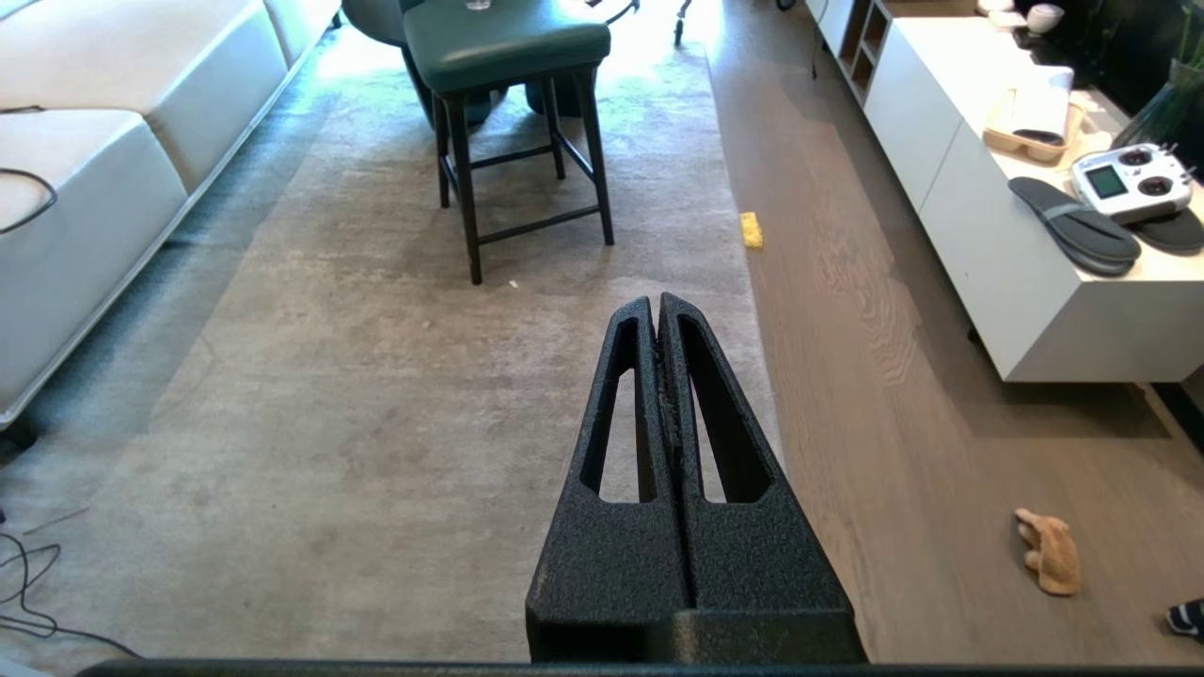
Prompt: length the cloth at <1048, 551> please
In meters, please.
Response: 0.140

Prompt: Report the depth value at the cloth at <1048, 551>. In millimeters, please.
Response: 1075

